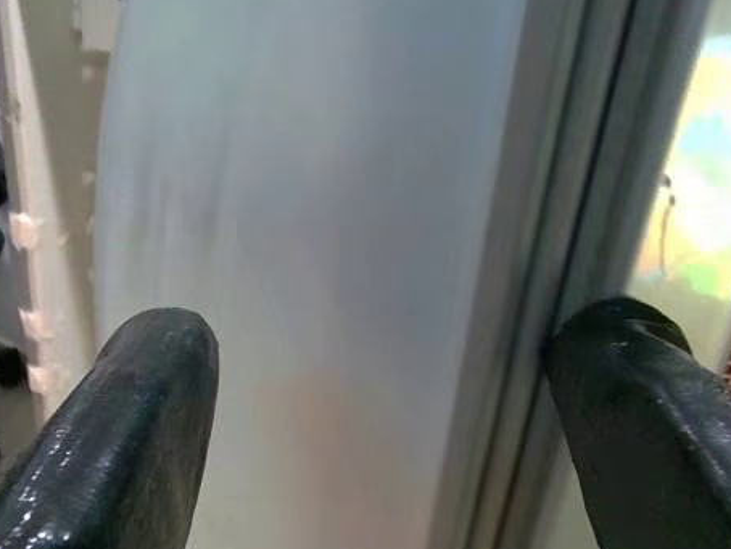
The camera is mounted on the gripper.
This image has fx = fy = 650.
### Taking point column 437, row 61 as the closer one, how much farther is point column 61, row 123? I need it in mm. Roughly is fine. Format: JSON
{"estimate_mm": 637}

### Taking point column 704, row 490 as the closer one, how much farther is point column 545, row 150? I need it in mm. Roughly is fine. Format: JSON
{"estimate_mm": 28}

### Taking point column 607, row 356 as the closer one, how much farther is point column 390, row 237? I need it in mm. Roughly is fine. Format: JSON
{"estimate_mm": 23}

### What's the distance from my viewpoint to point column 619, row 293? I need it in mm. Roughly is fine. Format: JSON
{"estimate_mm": 94}

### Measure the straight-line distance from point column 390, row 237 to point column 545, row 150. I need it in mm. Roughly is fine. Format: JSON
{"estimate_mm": 29}

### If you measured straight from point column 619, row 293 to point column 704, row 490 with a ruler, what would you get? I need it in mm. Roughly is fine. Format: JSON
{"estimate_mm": 37}

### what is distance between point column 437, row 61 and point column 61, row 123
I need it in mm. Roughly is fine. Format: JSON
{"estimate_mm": 742}

